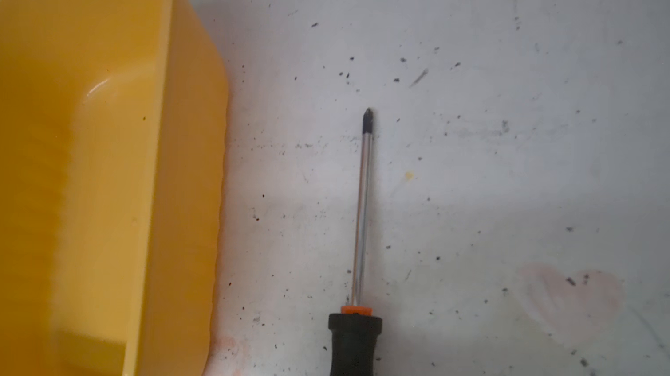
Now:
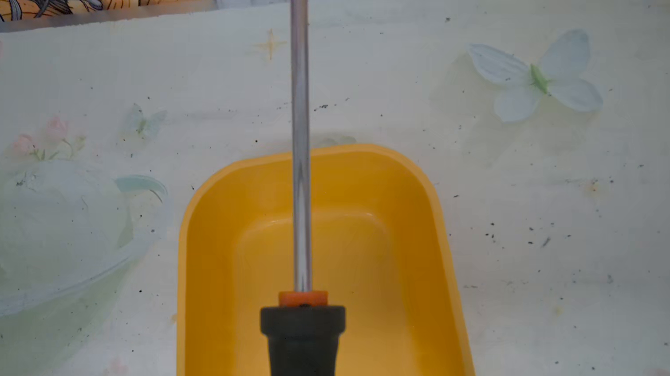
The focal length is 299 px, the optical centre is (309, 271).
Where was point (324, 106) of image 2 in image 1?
out of view
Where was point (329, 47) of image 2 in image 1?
out of view
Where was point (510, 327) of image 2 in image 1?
[338, 198]
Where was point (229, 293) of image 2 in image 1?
[68, 154]
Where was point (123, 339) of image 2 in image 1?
hidden
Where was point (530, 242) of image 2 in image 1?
[397, 80]
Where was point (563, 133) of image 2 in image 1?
out of view
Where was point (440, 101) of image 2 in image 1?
out of view
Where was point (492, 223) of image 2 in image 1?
[351, 58]
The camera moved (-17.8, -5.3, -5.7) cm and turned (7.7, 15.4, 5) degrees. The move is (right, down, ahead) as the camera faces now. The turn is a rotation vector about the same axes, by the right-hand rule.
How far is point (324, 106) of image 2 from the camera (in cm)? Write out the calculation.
In image 1: out of view, so can't triangulate
Depth by eye ≈ 27.2 cm
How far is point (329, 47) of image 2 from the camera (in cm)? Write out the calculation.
In image 1: out of view, so can't triangulate
Depth by eye ≈ 28.5 cm
